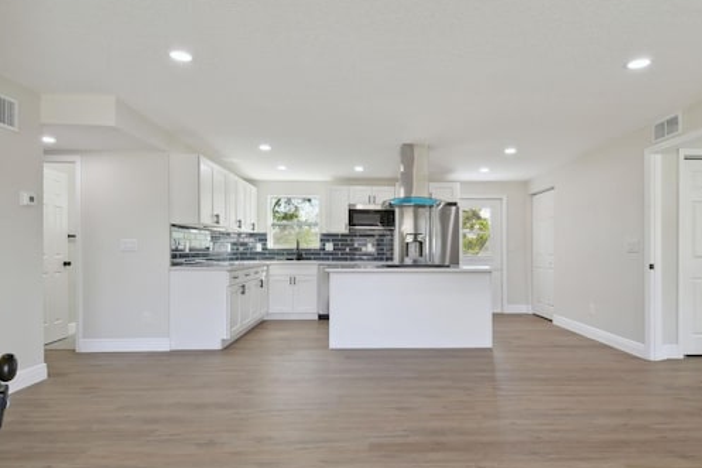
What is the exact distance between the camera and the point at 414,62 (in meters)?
2.96

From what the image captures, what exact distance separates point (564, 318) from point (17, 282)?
20.6 feet

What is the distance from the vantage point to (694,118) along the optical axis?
144 inches

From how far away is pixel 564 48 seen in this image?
8.86ft

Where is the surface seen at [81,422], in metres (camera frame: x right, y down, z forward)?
(-1.73, 1.21, 2.77)

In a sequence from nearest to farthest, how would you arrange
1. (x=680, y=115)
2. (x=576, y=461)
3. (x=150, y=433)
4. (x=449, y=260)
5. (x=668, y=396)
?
(x=576, y=461), (x=150, y=433), (x=668, y=396), (x=680, y=115), (x=449, y=260)

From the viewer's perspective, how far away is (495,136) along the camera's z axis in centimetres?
475

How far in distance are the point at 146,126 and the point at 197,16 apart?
222cm

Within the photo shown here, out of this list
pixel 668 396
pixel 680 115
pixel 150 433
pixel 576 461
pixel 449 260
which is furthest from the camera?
pixel 449 260

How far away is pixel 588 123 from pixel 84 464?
4.84 m

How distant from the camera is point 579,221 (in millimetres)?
5593

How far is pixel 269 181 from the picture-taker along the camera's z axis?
25.2 ft

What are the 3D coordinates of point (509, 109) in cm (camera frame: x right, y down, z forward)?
(144, -112, 386)

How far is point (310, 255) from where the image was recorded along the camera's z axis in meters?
7.61

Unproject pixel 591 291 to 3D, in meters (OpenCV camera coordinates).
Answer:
(3.06, 0.74, 5.24)

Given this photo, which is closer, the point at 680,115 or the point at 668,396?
the point at 668,396

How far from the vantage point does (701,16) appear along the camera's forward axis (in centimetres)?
230

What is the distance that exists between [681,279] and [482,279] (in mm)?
1956

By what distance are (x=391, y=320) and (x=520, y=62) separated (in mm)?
2814

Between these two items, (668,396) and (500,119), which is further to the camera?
(500,119)

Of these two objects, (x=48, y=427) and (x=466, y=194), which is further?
(x=466, y=194)

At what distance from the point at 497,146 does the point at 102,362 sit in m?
4.93

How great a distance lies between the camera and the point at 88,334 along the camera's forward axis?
4732mm
